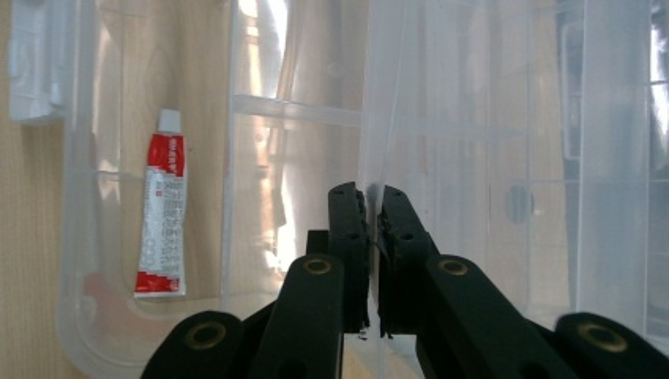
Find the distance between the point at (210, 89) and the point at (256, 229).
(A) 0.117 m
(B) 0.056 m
A
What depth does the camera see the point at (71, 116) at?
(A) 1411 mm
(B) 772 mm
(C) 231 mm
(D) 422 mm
C
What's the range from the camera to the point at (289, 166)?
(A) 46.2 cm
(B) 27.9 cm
B
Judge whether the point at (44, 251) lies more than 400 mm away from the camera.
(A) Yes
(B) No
B
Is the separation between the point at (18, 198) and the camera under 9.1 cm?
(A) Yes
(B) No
B
